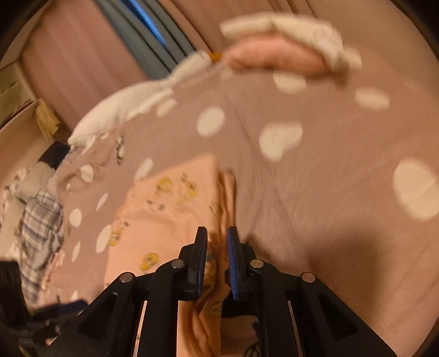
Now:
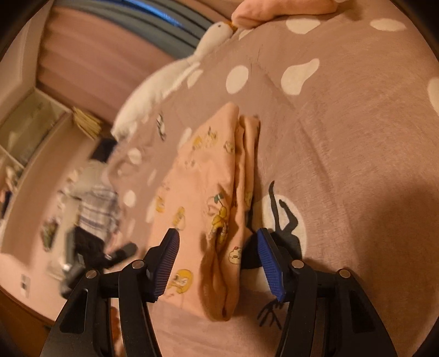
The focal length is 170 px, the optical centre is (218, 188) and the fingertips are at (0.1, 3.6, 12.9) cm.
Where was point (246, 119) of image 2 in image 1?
[226, 177]
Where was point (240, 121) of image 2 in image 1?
[219, 177]
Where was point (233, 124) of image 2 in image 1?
[216, 182]
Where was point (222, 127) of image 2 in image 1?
[204, 182]
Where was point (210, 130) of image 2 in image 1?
[184, 177]
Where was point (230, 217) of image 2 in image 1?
[216, 277]
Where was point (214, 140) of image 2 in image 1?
[190, 191]
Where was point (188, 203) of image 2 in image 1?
[163, 251]
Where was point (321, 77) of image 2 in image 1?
[302, 147]
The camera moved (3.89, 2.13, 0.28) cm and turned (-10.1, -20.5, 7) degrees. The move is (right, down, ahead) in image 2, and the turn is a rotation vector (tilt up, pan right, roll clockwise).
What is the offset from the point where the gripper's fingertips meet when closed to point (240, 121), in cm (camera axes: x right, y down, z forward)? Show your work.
Same point in image 1: (219, 177)
Lens distortion: small
Without the rotation = (219, 177) rotated by (10.1, 20.5, -7) degrees = (280, 140)
Parallax in x = 280 - 240 = 40 px
Pixels from centre = 280 - 218 = 62 px
Depth = (focal length * move right - pixels from centre * move ahead) / parallax = (170 * 3.89 - 62 * 0.28) / 40 = (661.3 - 17.36) / 40 = 643.94 / 40 = 16.1 cm
Right of the camera: about 2.2 cm
Down from the camera: about -6.7 cm
Offset = (right, down, depth) - fingertips = (2.2, -6.7, 16.1) - (0.1, 3.6, 12.9) = (2.1, -10.3, 3.2) cm
Between the fingers? no
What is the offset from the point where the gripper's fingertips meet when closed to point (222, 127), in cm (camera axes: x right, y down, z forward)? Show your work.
Same point in image 1: (204, 182)
Lens distortion: small
Without the rotation = (204, 182) rotated by (10.1, 20.5, -7) degrees = (264, 148)
Parallax in x = 264 - 222 = 42 px
Pixels from centre = 264 - 218 = 46 px
Depth = (focal length * move right - pixels from centre * move ahead) / parallax = (170 * 3.89 - 46 * 0.28) / 42 = (661.3 - 12.88) / 42 = 648.42 / 42 = 15.4 cm
Right of the camera: about 0.4 cm
Down from the camera: about -5.8 cm
Offset = (right, down, depth) - fingertips = (0.4, -5.8, 15.4) - (0.1, 3.6, 12.9) = (0.3, -9.4, 2.5) cm
Between the fingers? no
